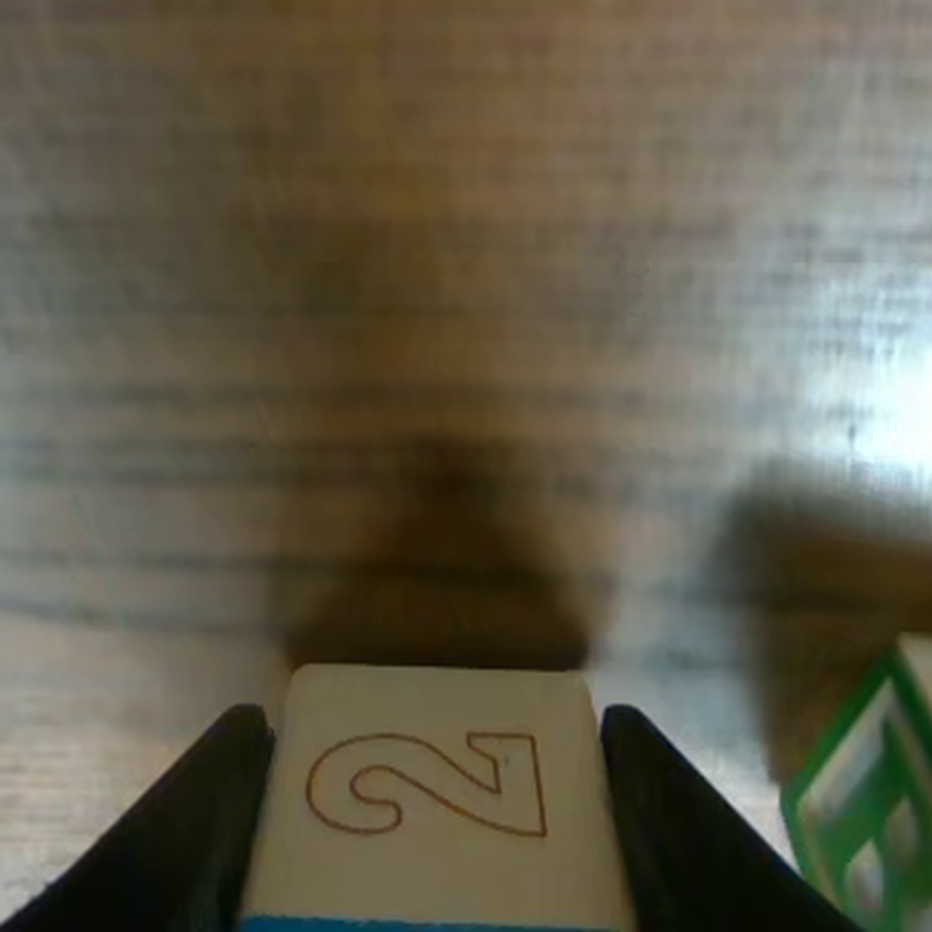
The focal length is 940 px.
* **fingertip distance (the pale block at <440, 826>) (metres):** 0.02
